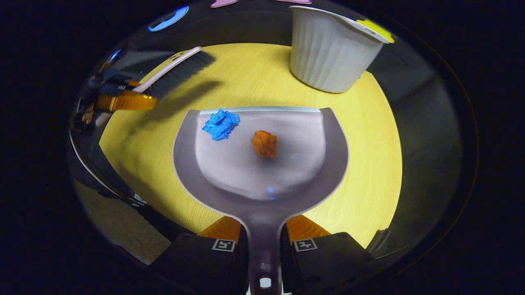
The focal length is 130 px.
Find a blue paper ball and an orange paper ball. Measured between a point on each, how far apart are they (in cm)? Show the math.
Blue paper ball: pixel (220, 124), depth ≈ 17.4 cm
Orange paper ball: pixel (264, 143), depth ≈ 17.2 cm
Gap across the image ≈ 6.9 cm
Depth gap = 17.4 - 17.2 = 0.2 cm
Total distance = √(gap across the image² + depth gap²) = √(6.9² + 0.2²) = 6.9 cm
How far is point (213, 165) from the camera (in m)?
0.167
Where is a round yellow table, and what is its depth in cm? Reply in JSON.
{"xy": [369, 172], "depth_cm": 19.6}
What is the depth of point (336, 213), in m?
0.176
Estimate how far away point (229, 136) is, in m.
0.179
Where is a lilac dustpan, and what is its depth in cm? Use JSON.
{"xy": [262, 180], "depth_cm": 16.2}
